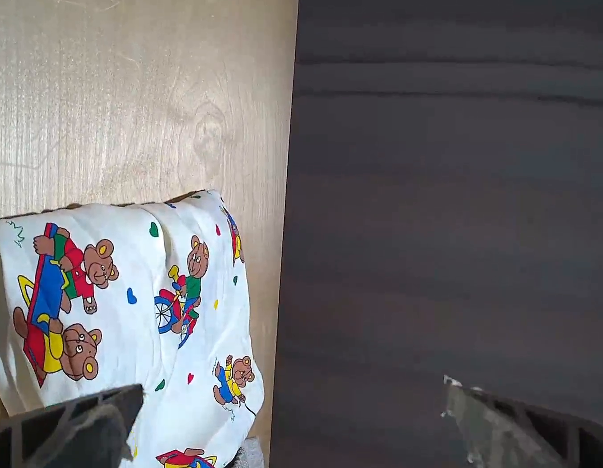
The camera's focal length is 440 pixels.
### For this image, is the surface at (379, 320) less than 1.5 metres away from the camera? Yes or no?
yes

### For this image, is the cream teddy-bear shorts at pixel (125, 326) less than 0.13 metres away from the camera? Yes or no?
no

### For this image, is the surface at (166, 335) less than 0.1 metres away from the camera? Yes or no?
no

### For this image, is the surface at (357, 115) less than 0.42 metres away from the camera? Yes or no?
no

